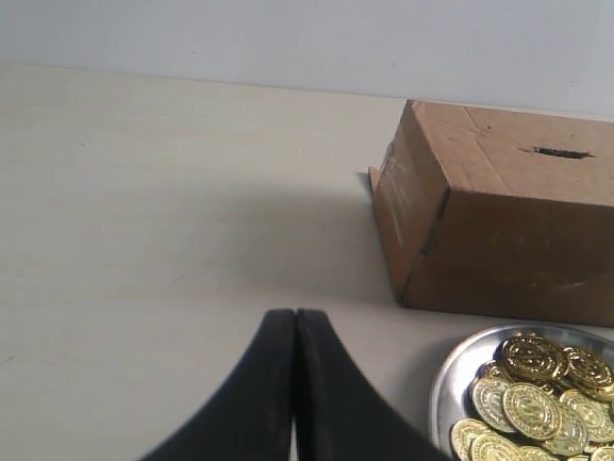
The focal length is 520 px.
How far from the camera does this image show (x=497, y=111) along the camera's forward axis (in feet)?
1.40

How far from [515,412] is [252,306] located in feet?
0.57

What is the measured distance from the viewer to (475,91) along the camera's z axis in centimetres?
70.6

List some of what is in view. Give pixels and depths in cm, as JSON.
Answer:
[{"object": "plate", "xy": [447, 387], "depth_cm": 32.2}]

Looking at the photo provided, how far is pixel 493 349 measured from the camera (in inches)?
13.91

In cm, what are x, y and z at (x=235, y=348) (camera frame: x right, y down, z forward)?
(-4.5, 7.4, 33.4)

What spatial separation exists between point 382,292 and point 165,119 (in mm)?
315

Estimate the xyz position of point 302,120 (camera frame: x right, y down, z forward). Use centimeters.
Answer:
(-0.5, -12.8, 60.5)

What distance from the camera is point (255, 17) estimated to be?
615 millimetres

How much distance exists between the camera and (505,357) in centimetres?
34.8

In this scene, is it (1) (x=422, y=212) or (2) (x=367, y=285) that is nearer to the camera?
(1) (x=422, y=212)

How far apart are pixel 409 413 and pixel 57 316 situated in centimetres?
22.5

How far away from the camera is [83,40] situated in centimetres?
61.3

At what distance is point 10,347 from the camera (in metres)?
0.31

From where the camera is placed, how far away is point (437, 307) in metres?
0.38

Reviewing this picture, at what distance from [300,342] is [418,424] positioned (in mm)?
239

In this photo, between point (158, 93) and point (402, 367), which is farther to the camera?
point (158, 93)
